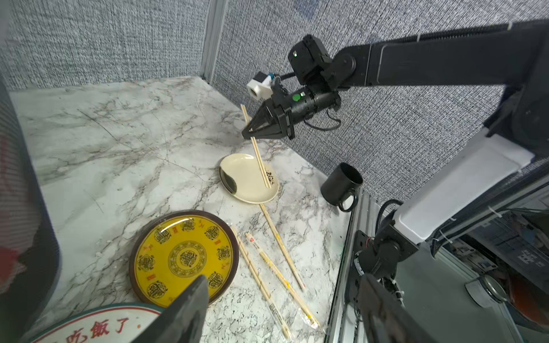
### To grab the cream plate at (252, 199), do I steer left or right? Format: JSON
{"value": "left"}

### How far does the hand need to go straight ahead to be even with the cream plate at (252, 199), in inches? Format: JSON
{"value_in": 11.8}

